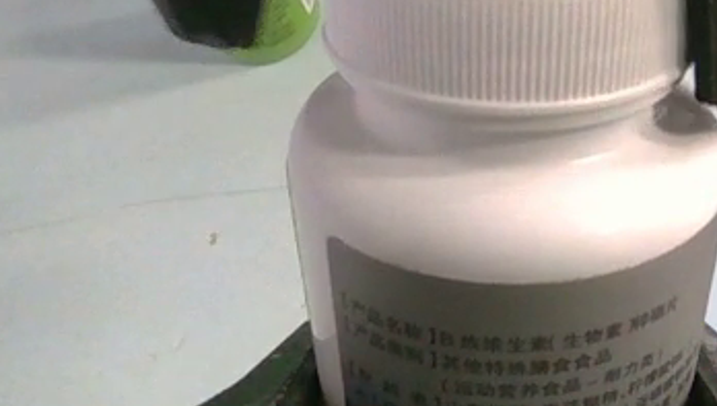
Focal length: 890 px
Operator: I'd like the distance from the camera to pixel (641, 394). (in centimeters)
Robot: 9.4 centimeters
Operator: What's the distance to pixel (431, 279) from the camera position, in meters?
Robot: 0.085 meters
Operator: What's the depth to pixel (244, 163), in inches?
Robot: 15.8 inches
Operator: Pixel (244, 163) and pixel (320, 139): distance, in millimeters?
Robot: 313 millimeters
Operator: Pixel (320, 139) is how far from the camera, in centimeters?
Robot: 9.3 centimeters
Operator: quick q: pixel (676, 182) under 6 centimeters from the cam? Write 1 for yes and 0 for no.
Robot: 0
